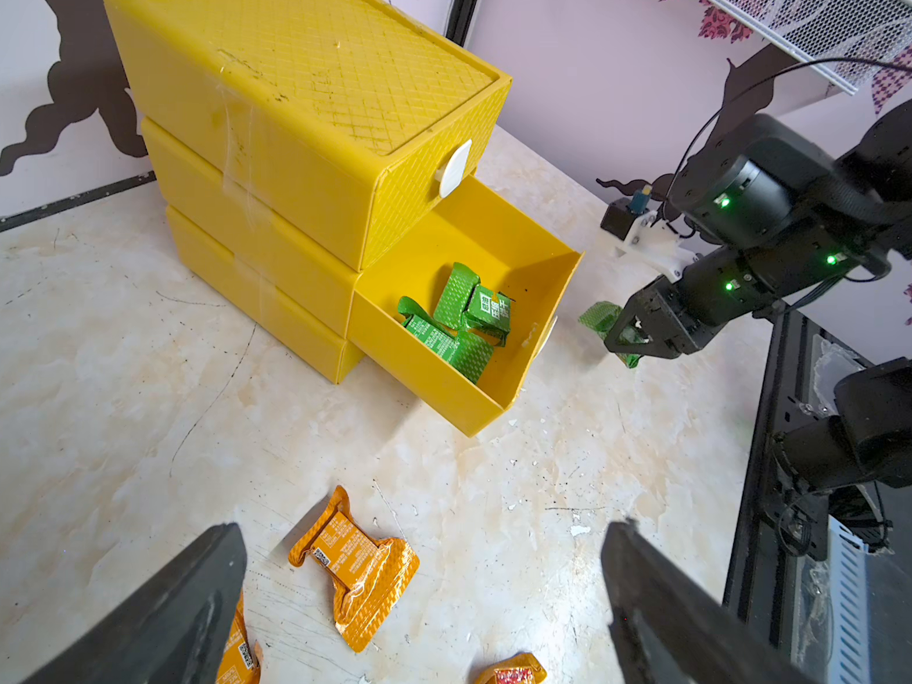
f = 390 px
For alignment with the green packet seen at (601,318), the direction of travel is right.
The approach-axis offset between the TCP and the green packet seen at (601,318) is 13.7 inches.
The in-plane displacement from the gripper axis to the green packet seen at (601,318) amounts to 8.7 inches right and 4.4 inches down.
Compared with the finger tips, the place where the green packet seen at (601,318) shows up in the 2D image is higher.
